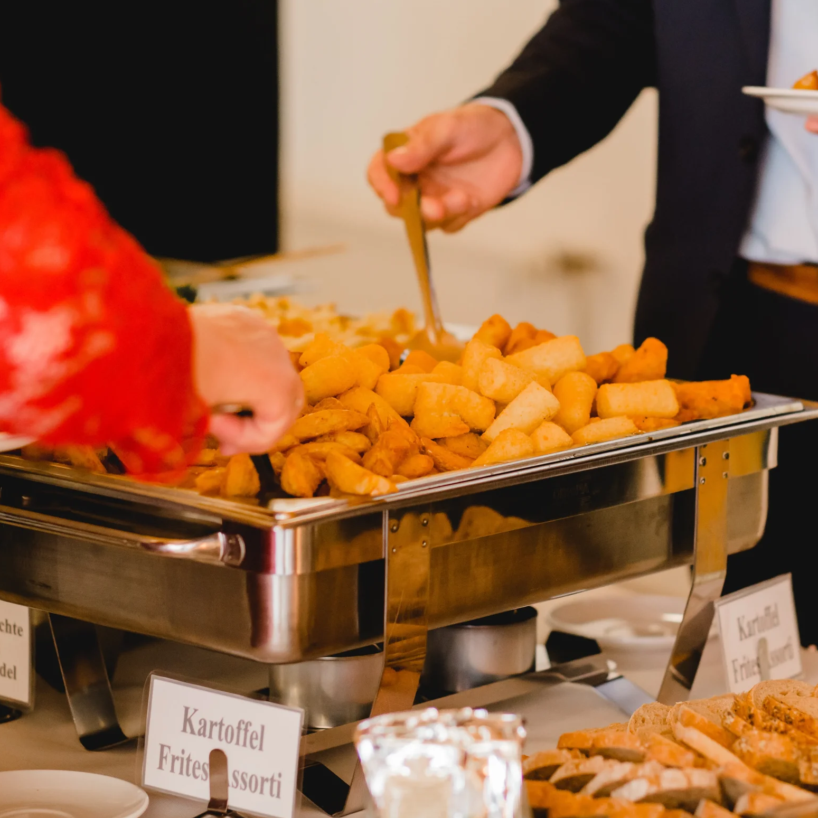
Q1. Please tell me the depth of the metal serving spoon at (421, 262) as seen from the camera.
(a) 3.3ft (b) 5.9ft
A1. (b)

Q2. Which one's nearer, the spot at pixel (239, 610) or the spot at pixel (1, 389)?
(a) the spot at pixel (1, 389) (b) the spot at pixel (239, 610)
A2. (a)

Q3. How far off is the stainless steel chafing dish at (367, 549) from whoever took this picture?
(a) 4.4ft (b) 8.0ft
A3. (a)

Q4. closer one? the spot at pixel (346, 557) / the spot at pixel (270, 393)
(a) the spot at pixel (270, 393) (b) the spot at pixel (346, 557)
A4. (a)

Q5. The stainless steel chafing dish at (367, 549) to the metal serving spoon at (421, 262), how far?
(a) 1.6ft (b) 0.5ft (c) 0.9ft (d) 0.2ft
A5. (a)

